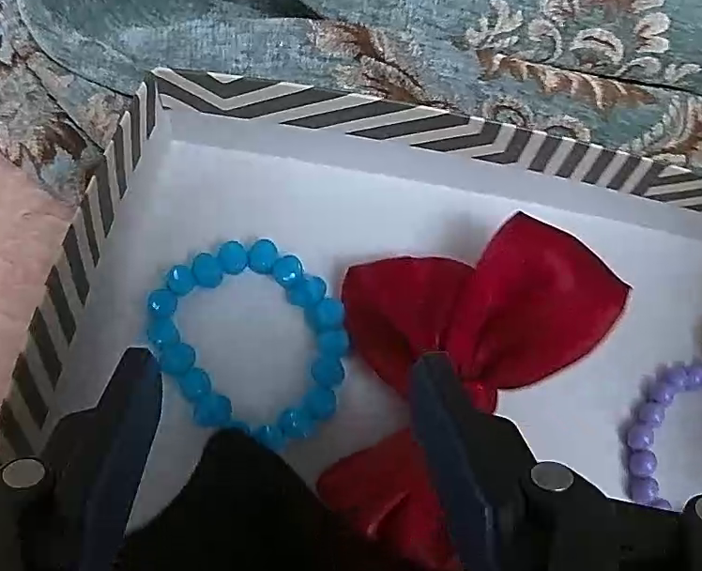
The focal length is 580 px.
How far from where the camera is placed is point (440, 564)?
135 mm

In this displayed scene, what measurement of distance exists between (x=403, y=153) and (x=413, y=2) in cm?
6.8

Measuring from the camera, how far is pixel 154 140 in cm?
17.7

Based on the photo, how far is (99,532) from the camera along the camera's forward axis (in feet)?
0.24

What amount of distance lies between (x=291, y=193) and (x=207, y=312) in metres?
0.05

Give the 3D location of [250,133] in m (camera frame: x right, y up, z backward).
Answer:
(-0.034, 0.051, -0.188)

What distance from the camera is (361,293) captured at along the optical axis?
0.557ft

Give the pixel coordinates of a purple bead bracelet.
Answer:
(699, 444)

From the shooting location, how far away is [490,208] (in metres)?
0.20

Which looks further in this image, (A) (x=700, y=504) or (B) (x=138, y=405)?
(B) (x=138, y=405)

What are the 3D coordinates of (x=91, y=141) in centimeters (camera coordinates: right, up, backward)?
(-9.1, 5.0, -18.6)

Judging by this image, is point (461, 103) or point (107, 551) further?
point (461, 103)

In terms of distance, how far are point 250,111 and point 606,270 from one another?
123 millimetres

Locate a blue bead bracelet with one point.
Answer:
[245, 345]

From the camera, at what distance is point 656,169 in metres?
0.18

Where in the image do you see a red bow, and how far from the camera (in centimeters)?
(479, 347), 15.9 centimeters

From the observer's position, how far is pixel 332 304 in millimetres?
173

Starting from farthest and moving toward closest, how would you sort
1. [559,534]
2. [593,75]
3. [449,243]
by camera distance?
[593,75], [449,243], [559,534]

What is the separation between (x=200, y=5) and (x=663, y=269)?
21.1 cm

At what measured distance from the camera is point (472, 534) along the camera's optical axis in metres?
0.08
